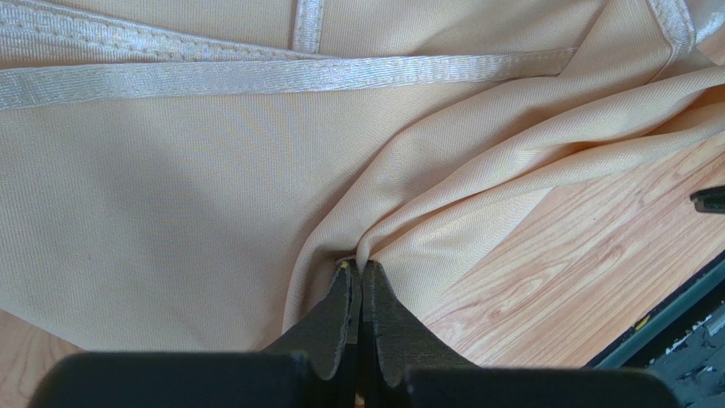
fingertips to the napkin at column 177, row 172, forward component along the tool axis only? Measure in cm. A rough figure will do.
1 cm

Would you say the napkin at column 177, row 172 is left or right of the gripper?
left

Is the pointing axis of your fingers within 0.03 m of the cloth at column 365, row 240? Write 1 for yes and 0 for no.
1

